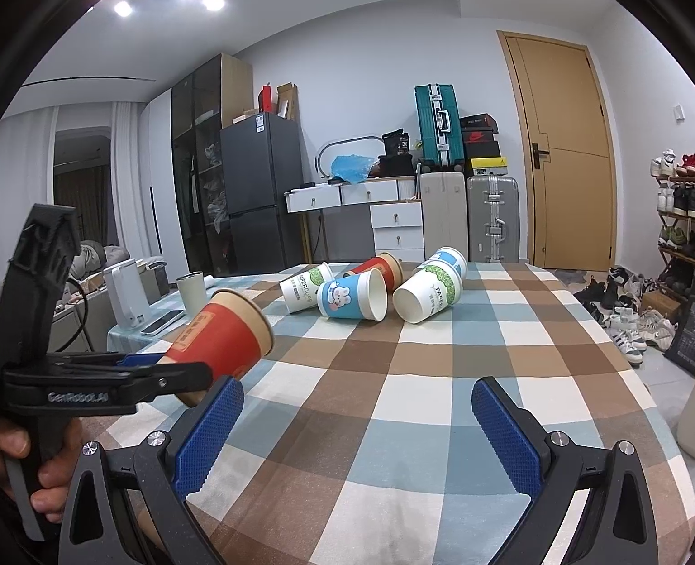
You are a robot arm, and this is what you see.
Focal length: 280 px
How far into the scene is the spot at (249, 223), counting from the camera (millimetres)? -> Somewhere near 2669 millimetres.
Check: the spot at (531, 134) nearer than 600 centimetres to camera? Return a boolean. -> True
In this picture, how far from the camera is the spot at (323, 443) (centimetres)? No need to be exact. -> It's roughly 22 centimetres from the lens.
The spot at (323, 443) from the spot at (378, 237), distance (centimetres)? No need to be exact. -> approx 204 centimetres
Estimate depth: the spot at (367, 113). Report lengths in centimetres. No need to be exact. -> Close to 265 centimetres.
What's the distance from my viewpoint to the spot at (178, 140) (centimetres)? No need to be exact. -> 295 centimetres from the camera.
